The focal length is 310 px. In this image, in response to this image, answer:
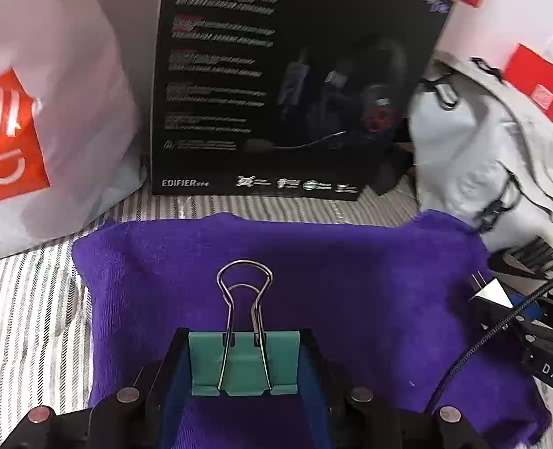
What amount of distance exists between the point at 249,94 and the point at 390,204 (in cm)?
21.8

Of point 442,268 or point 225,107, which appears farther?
point 442,268

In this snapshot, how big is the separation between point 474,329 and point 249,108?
28.3 centimetres

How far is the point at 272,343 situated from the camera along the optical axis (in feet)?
0.347

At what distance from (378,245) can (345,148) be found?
9.0 centimetres

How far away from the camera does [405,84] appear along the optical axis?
223mm

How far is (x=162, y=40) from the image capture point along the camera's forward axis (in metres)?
0.156

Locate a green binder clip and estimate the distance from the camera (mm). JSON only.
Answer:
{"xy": [244, 364], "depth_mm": 104}

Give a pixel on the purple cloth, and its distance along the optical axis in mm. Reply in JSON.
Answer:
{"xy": [348, 292], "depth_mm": 229}

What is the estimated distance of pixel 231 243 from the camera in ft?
0.662

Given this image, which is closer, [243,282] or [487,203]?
[243,282]

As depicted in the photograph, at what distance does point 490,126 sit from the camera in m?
0.224

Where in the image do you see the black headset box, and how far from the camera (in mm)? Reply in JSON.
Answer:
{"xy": [288, 77], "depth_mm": 201}

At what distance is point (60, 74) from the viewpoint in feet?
0.316

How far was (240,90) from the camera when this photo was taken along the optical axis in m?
0.200

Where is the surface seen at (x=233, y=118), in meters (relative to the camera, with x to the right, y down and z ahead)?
(-0.030, -0.079, 0.216)

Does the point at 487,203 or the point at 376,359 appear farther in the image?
the point at 487,203

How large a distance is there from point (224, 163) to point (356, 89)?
0.123 meters

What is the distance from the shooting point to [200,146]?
0.227 metres

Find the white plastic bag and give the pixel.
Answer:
(0, 77)

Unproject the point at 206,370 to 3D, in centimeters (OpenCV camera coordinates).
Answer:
(-2.5, 5.4, 10.2)
